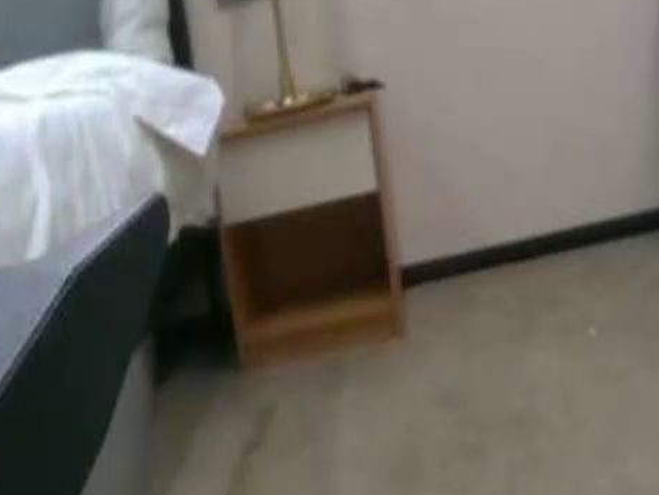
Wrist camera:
Which is farther from the spot the photo was taken from, point (396,219) or point (617,275)? Answer: point (396,219)
camera to point (629,235) distance pls Answer: approximately 1.90 meters
At what distance from the camera does point (386,168) appear? Answer: approximately 1.76 meters
Work out whether point (29,61) or point (581,161) is the more distant one. Answer: point (581,161)
Work out how far point (78,0) is from the camera's viewpoint. Answer: approximately 1.61 meters
